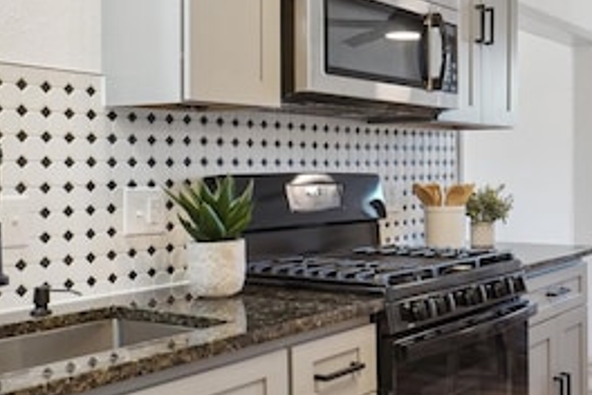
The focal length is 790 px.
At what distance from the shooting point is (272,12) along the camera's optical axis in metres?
2.14

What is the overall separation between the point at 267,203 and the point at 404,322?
2.29 ft

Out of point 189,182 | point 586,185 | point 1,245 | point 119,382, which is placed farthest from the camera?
point 586,185

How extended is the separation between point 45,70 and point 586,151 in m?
3.81

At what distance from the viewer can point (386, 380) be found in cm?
199

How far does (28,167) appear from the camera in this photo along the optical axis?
2020mm

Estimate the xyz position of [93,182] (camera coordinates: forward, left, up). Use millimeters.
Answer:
(2149, 496, 40)

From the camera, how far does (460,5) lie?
109 inches

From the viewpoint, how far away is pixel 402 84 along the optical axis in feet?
8.11

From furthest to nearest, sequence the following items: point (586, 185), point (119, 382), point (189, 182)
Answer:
point (586, 185)
point (189, 182)
point (119, 382)

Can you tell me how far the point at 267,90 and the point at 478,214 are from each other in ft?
4.46

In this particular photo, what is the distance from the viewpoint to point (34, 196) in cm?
203

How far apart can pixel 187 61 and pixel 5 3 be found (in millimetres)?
423

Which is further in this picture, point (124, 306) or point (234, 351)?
point (124, 306)

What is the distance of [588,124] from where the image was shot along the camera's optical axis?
192 inches

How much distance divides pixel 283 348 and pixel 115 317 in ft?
1.52

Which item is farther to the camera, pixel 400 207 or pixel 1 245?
pixel 400 207

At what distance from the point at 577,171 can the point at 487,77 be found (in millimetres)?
2323

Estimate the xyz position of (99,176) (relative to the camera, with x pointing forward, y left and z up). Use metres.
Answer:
(2.16, 0.48, 0.06)

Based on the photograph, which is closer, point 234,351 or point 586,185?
point 234,351

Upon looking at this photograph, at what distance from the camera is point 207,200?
2.12 metres

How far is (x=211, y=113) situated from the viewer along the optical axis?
94.1 inches

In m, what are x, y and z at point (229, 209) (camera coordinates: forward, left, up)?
(2.12, 0.16, -0.03)
